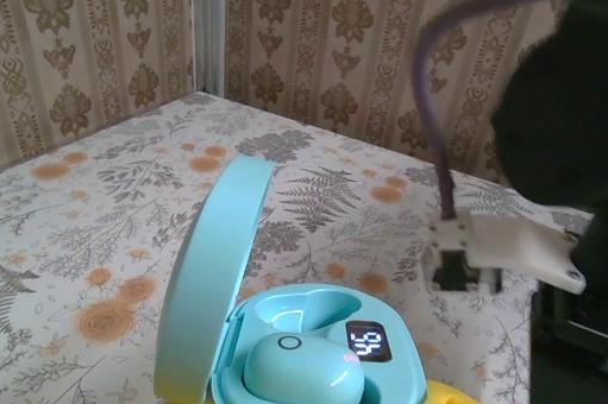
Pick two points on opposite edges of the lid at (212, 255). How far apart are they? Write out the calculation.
Physical size ≈ 4.3 cm
Opposite edges: (169, 401), (243, 156)
Size in pixels = √((243 − 169)² + (401 − 156)²) = 256 px
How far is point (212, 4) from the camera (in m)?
0.78
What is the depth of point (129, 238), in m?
0.47
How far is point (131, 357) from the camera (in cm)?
35.3
